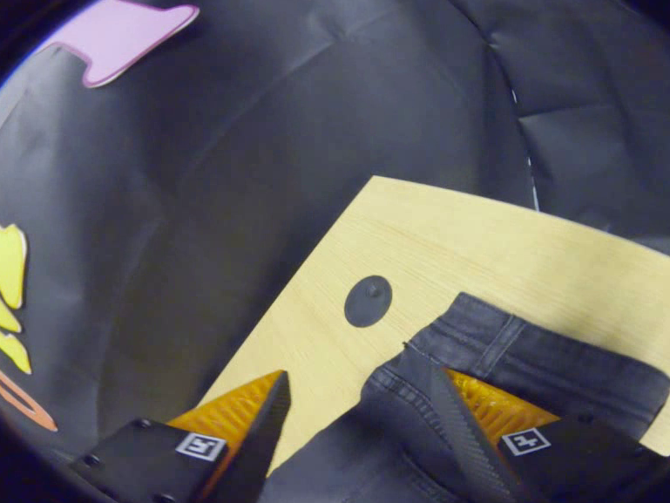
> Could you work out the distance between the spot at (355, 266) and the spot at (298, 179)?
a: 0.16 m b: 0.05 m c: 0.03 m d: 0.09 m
a
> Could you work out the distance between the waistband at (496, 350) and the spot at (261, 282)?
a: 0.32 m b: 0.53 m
a
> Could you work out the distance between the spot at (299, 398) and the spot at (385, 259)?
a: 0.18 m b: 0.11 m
a
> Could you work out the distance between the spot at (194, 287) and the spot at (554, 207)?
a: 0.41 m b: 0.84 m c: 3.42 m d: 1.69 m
b
